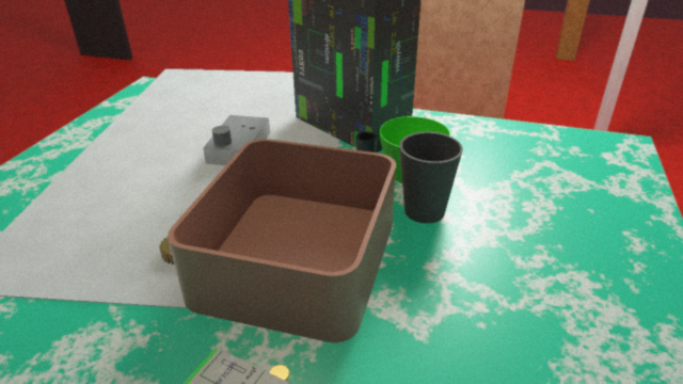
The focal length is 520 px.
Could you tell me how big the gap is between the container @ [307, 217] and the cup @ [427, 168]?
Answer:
0.013 m
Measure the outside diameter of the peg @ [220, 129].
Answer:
0.027 m
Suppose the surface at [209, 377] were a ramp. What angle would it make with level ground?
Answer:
0°
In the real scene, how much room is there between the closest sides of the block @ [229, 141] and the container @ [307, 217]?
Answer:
0.083 m
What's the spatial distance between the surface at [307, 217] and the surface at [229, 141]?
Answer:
0.199 m
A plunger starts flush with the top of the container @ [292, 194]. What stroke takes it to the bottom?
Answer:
0.084 m
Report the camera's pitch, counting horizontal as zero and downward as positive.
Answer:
34°
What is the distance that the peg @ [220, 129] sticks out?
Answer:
0.022 m
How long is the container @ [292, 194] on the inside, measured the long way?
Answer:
0.211 m
